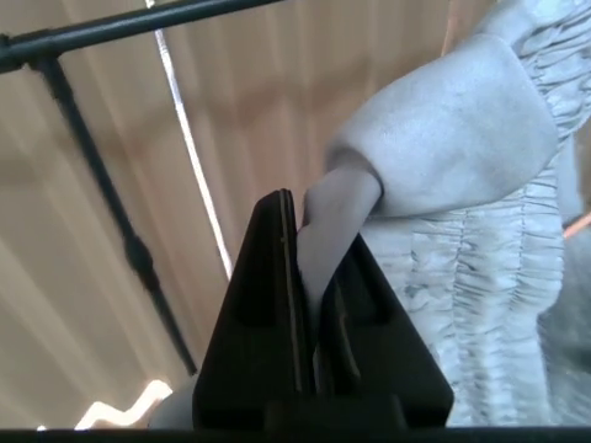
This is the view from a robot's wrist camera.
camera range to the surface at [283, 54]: 67.2 cm.
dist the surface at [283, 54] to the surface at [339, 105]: 15.8 cm.
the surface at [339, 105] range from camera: 77.7 cm.
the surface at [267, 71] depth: 67.8 cm.
